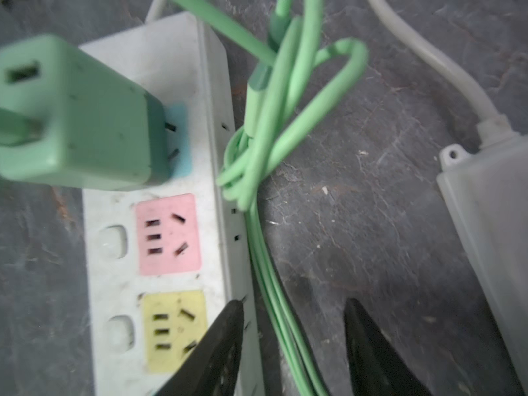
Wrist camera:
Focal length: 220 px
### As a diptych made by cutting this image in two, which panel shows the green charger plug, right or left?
left

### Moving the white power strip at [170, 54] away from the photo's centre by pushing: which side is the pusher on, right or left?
right

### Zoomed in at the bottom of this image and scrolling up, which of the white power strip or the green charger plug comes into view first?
the green charger plug

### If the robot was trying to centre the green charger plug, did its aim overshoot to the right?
yes

